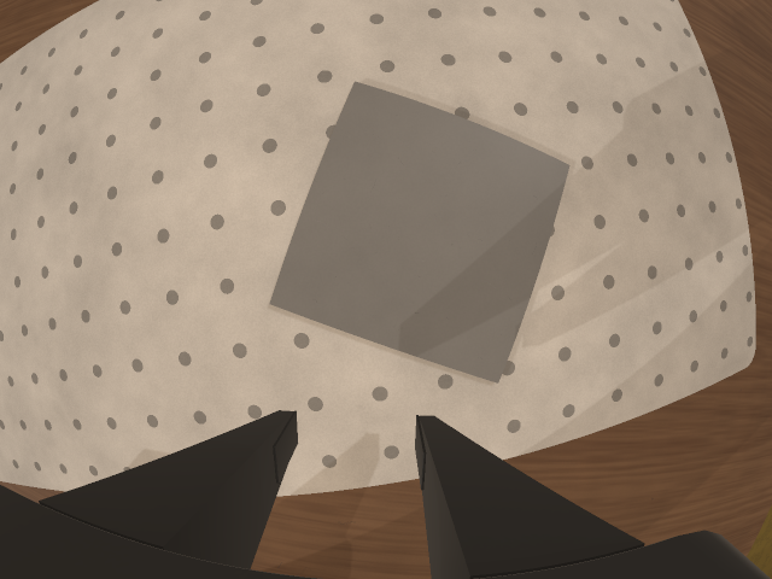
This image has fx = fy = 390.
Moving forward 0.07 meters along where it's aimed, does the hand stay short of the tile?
no
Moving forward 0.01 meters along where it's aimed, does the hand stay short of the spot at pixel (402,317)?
yes
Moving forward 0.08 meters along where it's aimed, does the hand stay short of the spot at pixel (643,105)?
no
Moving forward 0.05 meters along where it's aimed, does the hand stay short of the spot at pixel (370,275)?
no
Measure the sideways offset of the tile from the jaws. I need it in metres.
0.026 meters right or so.
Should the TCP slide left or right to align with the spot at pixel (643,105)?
For the spot at pixel (643,105), it's right.
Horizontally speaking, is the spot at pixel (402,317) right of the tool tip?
yes
